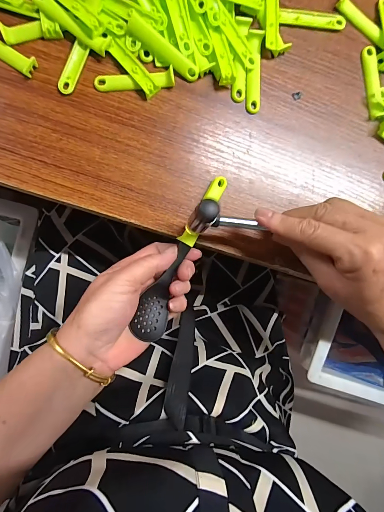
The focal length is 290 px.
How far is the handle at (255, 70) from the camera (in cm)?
29.6
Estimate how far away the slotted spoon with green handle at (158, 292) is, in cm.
28.5
